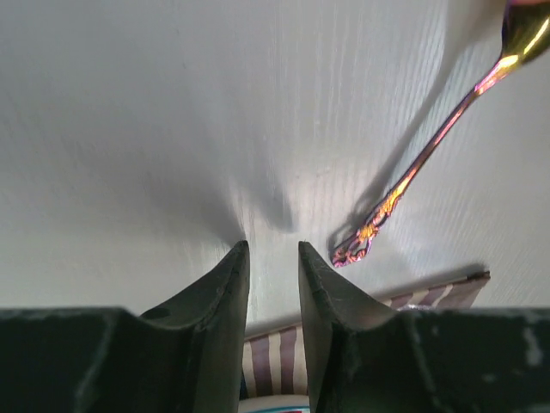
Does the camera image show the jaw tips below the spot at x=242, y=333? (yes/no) No
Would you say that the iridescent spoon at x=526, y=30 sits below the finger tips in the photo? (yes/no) No
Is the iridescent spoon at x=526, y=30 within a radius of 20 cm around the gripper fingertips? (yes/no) Yes
